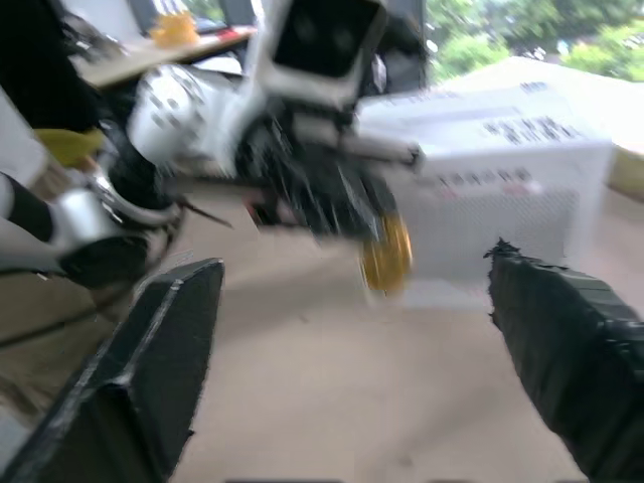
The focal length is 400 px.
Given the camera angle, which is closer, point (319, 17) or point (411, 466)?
point (319, 17)

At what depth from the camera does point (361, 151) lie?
0.187 meters

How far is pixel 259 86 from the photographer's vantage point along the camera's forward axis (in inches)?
7.30

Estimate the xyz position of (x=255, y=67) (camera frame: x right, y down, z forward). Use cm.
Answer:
(-2.8, -8.0, 18.1)

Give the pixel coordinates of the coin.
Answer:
(386, 255)

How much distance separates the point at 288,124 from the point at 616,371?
0.147m

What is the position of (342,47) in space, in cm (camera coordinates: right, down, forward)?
(1.1, -8.6, 17.5)

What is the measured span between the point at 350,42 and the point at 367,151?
48mm

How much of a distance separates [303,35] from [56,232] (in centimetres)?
25.4

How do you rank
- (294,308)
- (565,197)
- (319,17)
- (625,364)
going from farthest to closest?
(294,308)
(565,197)
(319,17)
(625,364)

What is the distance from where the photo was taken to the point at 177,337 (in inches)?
2.86

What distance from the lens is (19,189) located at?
29.0 centimetres

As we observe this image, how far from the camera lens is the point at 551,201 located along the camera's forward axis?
24.4 centimetres

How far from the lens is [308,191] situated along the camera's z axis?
0.135 meters

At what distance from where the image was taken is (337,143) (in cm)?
17.9

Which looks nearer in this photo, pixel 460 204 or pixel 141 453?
pixel 141 453

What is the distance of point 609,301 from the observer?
0.070 metres

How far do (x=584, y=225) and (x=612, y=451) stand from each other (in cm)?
22.3
